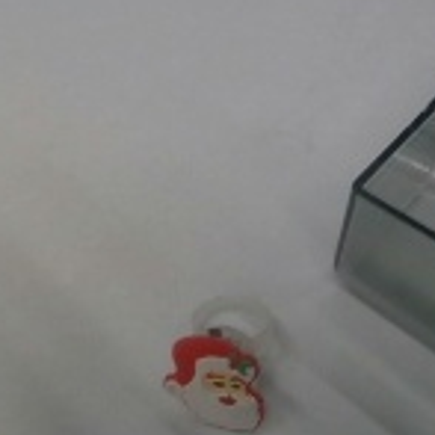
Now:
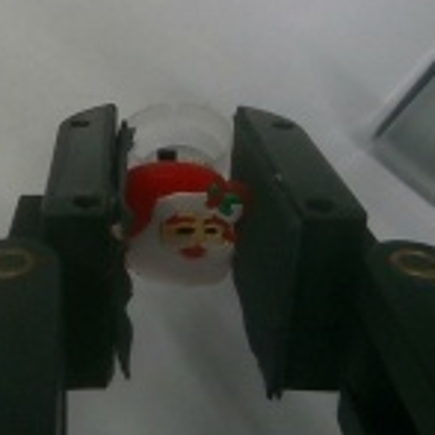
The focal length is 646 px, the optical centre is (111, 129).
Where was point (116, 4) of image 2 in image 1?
[130, 180]
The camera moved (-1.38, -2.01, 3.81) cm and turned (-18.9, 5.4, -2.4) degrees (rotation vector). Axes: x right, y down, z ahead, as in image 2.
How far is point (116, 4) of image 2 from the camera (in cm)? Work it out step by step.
Same point in image 1: (130, 180)
Lens distortion: small
Without the rotation = (130, 180) rotated by (18.9, -5.4, 2.4) degrees = (71, -37)
Disparity in x = 71 − 116 = -45 px
Pixels from centre = 71 − 111 = -40 px
Depth = (focal length × move right − pixels from centre × move ahead) ÷ disparity = (646 × (-1.38) − (-40) × 3.81) ÷ (-45) = (-891.48 − (-152.4)) ÷ (-45) = -739.08 ÷ (-45) = 16.4 cm
